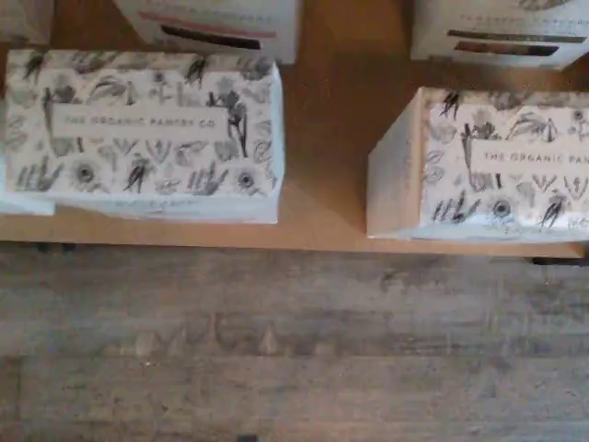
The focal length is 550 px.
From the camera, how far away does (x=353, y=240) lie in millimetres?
433

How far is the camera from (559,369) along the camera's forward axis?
19.81 inches

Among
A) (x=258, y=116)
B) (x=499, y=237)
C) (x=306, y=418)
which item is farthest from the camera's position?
(x=306, y=418)

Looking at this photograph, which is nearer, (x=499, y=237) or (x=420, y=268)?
(x=499, y=237)

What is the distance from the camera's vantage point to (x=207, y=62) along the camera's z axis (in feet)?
0.82

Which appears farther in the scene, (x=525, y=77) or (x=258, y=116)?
(x=525, y=77)

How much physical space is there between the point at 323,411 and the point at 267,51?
305 millimetres

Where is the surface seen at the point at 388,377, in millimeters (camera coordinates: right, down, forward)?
(77, 130, 496)

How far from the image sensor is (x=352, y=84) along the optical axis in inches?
17.24

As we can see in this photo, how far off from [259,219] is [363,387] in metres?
0.20

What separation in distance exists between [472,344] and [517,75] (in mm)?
233

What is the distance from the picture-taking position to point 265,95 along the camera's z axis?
0.805 feet

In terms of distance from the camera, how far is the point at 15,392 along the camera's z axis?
48.3 cm

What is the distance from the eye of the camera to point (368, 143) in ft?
1.43

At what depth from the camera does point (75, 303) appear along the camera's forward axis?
0.49 m

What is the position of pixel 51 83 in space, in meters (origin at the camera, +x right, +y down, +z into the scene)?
(-0.110, -0.065, 0.246)

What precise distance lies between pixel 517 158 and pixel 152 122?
162mm

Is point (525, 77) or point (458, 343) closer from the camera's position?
point (525, 77)

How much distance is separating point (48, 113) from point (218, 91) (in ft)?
0.25

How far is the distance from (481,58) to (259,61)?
9.34 inches

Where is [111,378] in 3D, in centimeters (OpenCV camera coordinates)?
(-16.6, 12.8, 48.6)

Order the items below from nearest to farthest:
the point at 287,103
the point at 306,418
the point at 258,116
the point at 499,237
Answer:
the point at 258,116 → the point at 499,237 → the point at 287,103 → the point at 306,418

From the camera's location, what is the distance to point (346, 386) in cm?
49.4
